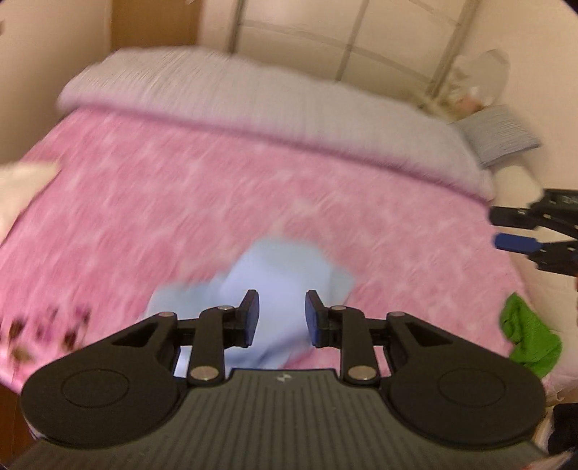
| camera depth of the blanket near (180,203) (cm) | 63.2 |
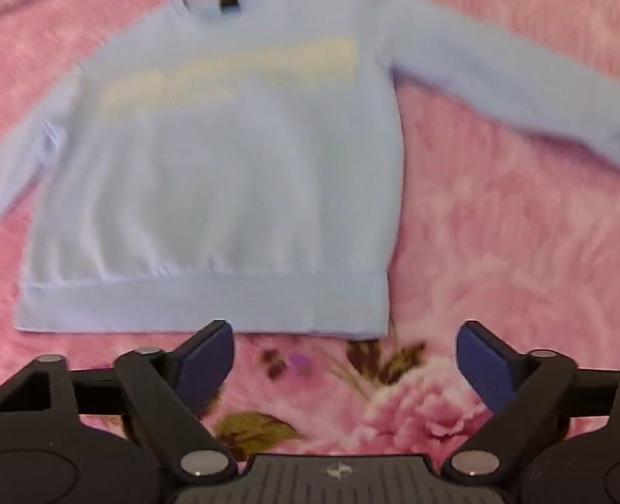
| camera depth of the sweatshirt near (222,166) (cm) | 47.3 |
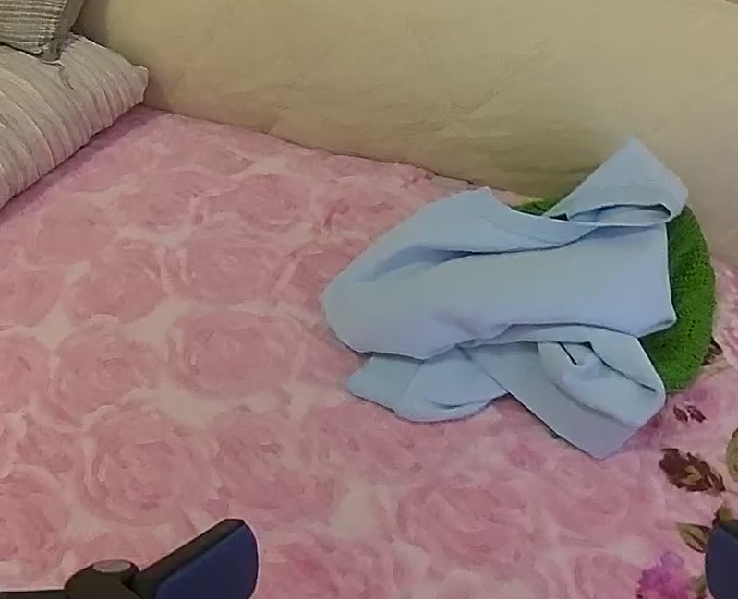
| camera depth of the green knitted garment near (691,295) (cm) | 59.6 |
